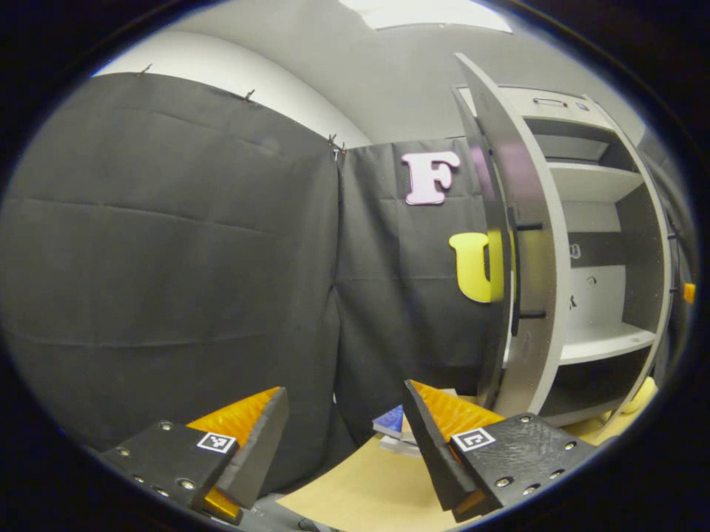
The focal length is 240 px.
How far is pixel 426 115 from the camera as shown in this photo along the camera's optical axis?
2194 mm

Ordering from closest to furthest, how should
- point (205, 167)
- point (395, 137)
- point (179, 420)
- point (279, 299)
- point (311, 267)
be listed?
point (179, 420) < point (205, 167) < point (279, 299) < point (311, 267) < point (395, 137)

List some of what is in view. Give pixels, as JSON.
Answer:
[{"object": "wooden table", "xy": [367, 488]}, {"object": "cabinet", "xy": [603, 222]}]

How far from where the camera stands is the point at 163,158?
44.9cm

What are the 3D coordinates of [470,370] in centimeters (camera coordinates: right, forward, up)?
(51.0, 84.3, -50.6)

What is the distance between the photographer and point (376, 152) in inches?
44.46

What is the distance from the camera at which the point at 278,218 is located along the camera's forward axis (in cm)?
83.6

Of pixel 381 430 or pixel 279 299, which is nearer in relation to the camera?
pixel 381 430

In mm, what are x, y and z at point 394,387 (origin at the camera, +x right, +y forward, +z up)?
(194, 955, -637)

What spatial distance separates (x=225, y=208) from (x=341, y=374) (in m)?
0.966

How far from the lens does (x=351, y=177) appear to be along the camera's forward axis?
115.8cm

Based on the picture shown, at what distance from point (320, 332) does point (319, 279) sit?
256mm

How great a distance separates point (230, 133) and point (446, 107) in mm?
2505

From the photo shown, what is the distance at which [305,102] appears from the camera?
5.359ft

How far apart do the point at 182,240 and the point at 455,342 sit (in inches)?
42.03

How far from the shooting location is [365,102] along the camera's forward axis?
2.079 meters

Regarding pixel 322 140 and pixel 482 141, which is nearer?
pixel 482 141

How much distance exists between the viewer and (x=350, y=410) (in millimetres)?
1027
